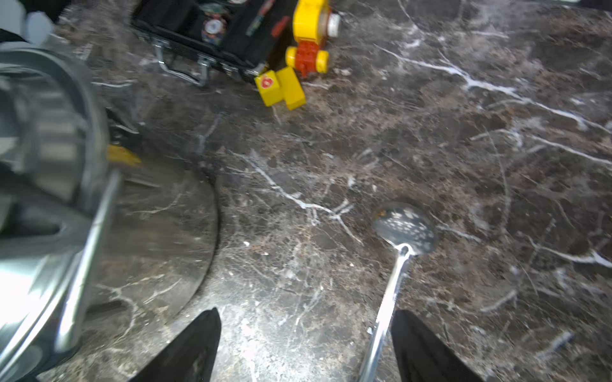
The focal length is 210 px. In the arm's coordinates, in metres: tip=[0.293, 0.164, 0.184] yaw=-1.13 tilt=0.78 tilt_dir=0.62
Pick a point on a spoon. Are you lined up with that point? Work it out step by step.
Spoon: pixel (391, 287)
Going straight down, the gripper lands at: (329, 287)
Error right in the picture ≈ 0.066 m
Error up in the picture ≈ 0.002 m
Picture right, in the arm's axes = (cos(yaw), sin(yaw)) = (cos(-1.13), sin(-1.13)) = (0.427, -0.904)
Picture up, in the arm's axes = (-sin(yaw), cos(yaw)) = (0.904, 0.427)
Move = error right × picture right + error up × picture up = 0.066 × (0.427, -0.904) + 0.002 × (0.904, 0.427) = (0.030, -0.059) m
Goal = tip + move = (0.293, 0.164) + (0.030, -0.059) = (0.323, 0.105) m
Length of the move = √(0.030² + (-0.059)²) = 0.066 m
Lined up (within 0.02 m)? 0.066 ≥ 0.02, so no
